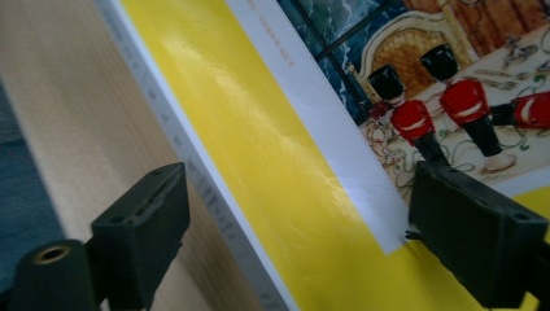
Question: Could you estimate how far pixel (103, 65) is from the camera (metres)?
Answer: 0.152 m

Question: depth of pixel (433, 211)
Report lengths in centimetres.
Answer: 7.3 cm

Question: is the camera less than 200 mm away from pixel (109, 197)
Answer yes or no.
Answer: Yes

